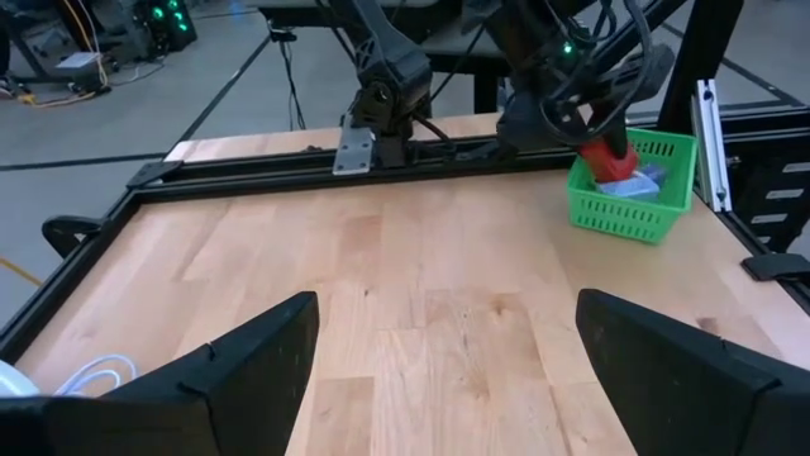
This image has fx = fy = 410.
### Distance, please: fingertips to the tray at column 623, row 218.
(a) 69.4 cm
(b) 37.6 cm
b

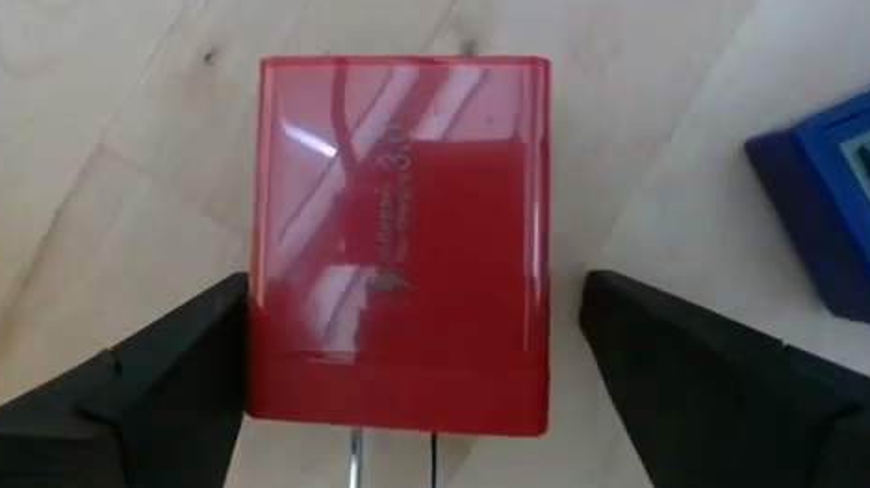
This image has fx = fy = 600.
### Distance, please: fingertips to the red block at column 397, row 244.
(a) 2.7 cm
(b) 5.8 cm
a

